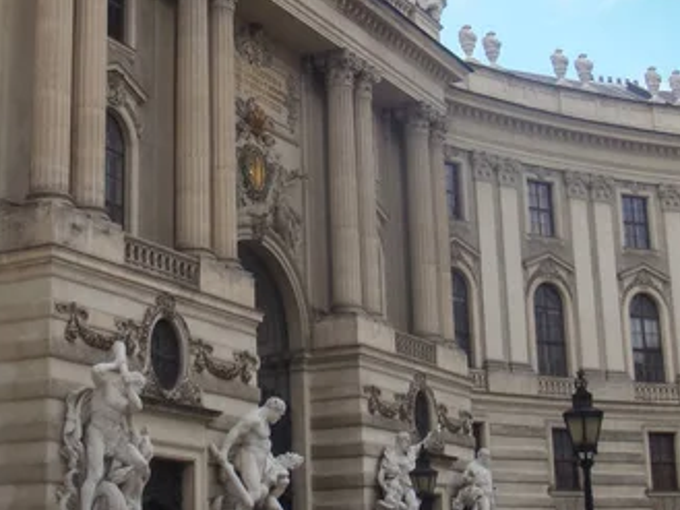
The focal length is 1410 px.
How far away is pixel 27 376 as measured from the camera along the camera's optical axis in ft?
86.8

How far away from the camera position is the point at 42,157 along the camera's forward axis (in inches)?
1103

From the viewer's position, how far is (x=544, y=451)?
1930 inches

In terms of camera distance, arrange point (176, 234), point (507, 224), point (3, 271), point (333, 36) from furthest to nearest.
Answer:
point (507, 224), point (333, 36), point (176, 234), point (3, 271)

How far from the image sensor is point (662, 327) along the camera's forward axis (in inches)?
2095

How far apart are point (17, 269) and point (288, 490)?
39.6 feet

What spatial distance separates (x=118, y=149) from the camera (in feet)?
106

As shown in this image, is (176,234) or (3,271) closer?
(3,271)

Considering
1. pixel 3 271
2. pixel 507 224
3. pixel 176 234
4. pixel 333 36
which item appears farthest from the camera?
pixel 507 224

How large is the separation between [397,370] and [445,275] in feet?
18.7

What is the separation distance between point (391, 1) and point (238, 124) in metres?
9.09

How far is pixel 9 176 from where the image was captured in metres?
28.4

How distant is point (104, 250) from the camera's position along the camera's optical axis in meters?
28.4

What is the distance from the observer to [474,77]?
51.1 meters

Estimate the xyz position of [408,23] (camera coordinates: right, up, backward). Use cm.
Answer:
(205, 695, -4246)

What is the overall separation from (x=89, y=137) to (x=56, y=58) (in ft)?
5.72

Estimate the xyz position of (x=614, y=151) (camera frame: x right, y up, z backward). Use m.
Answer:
(10.32, 3.90, -53.73)

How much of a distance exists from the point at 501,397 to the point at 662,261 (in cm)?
961

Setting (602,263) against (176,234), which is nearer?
(176,234)

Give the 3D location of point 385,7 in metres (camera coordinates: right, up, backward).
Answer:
(1.33, 7.22, -41.13)

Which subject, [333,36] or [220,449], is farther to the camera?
[333,36]

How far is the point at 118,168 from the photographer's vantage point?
32046mm

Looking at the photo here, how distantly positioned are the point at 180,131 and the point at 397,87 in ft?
37.2
